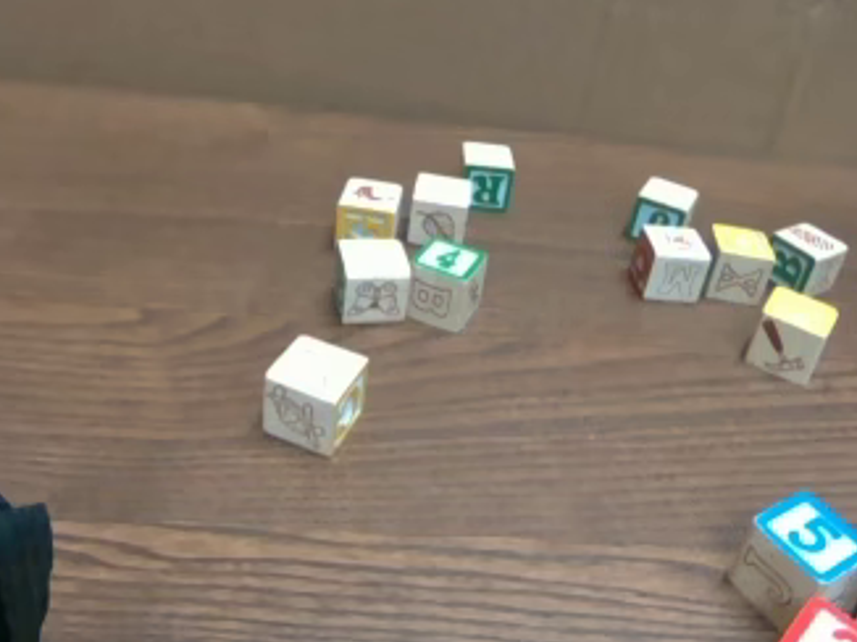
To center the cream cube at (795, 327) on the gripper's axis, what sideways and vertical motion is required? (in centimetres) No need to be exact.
17 cm right and 14 cm down
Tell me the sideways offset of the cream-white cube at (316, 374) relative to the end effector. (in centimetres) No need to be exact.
5 cm left
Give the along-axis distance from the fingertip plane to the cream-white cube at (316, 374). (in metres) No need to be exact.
0.20 m
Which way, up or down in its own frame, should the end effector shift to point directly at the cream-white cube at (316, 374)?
down
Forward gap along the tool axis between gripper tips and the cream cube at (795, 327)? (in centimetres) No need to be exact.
27 cm
